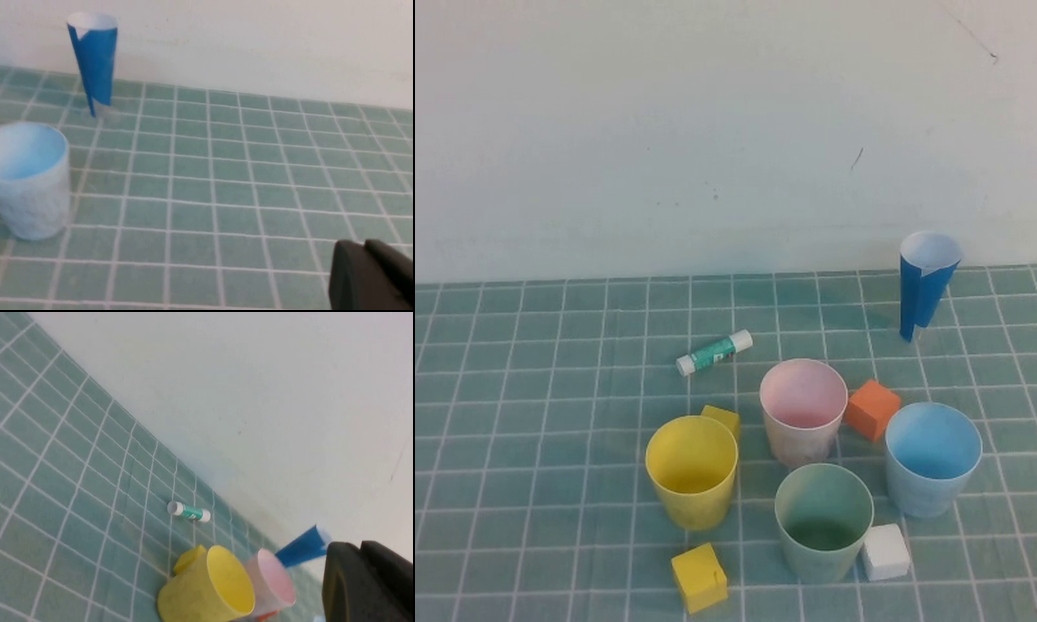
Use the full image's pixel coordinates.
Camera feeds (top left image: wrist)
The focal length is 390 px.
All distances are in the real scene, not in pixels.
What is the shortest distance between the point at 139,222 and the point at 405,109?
1.495 ft

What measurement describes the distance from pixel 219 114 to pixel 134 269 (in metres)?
0.27

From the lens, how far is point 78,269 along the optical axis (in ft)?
1.12

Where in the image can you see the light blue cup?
[31, 178]

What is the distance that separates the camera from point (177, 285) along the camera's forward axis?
13.38 inches

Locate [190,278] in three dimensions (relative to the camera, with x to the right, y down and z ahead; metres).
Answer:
(-0.010, 0.104, 0.345)

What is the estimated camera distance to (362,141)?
531 mm

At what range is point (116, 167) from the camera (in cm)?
44.0

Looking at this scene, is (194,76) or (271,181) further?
(194,76)

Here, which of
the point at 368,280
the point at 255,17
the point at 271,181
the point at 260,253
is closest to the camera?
the point at 368,280

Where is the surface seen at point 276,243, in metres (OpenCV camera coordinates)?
(0.073, 0.081, 0.383)

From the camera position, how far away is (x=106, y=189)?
1.356ft

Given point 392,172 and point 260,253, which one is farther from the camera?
point 392,172

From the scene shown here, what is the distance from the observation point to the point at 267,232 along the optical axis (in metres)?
0.39

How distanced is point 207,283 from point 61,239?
0.465ft

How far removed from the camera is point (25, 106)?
1.658 ft

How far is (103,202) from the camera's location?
40.1 cm

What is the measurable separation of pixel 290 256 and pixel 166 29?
346 millimetres
